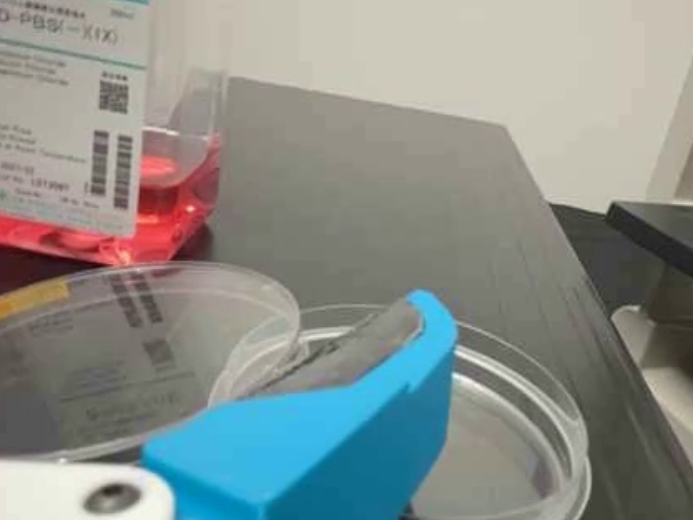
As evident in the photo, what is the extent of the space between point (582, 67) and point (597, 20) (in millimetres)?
70

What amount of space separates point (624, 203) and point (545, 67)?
78.4cm

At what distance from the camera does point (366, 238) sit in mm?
345

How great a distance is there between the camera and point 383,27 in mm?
1074

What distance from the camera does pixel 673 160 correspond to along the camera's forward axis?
429 millimetres

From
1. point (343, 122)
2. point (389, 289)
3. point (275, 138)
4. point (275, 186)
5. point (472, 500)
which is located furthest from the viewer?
point (343, 122)

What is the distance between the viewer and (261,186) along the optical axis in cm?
39.3

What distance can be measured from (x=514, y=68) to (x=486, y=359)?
94.9 centimetres

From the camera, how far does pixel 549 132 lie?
113.1 centimetres

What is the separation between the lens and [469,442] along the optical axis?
0.202m

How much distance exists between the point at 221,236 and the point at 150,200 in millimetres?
62

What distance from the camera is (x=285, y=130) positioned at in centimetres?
51.9

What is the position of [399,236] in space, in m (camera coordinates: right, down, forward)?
(0.026, -0.011, 0.354)

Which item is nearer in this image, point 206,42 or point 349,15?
point 206,42

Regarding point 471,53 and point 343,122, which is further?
point 471,53

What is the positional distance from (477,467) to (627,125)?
1.056 meters

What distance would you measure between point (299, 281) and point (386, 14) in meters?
0.865

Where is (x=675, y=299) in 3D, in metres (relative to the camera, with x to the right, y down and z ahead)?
(0.182, 0.022, 0.396)

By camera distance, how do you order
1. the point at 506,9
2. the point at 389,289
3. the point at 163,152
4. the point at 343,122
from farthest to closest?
1. the point at 506,9
2. the point at 343,122
3. the point at 389,289
4. the point at 163,152

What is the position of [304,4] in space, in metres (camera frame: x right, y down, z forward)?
(-0.061, -0.380, 1.065)

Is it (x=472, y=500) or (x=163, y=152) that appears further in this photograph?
(x=163, y=152)

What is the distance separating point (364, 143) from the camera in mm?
518

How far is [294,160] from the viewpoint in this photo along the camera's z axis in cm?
45.1
